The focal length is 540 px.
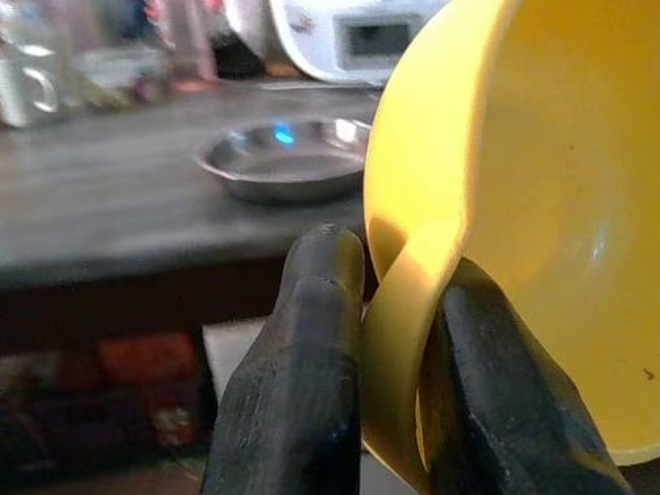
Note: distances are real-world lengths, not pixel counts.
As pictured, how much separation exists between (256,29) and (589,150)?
0.83m

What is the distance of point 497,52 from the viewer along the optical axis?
0.247 ft

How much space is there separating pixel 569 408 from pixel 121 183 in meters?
0.47

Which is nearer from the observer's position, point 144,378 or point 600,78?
point 600,78

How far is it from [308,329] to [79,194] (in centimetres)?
45.1

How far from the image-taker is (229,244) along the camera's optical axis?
1.230 ft

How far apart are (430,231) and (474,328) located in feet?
0.06

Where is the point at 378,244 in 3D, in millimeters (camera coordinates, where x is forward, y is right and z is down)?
(103, 9, -1)

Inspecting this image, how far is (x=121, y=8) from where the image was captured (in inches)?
34.23

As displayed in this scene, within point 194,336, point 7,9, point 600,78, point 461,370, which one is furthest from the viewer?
point 194,336

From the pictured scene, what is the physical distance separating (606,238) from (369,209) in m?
0.10

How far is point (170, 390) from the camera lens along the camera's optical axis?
1034mm

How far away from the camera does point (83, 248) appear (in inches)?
14.65

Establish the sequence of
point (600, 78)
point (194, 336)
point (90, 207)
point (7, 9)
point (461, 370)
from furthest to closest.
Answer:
point (194, 336) > point (7, 9) > point (90, 207) > point (600, 78) > point (461, 370)

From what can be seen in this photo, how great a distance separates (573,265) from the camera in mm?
166

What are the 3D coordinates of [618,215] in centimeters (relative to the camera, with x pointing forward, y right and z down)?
(16.5, 9.1, -1.0)

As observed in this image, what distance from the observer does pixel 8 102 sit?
653mm

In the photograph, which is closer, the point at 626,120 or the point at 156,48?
the point at 626,120

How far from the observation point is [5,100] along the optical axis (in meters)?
0.65

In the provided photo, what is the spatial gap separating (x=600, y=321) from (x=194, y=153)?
452 millimetres

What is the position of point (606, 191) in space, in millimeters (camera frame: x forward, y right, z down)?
(165, 87, -18)

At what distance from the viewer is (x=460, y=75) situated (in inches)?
3.08
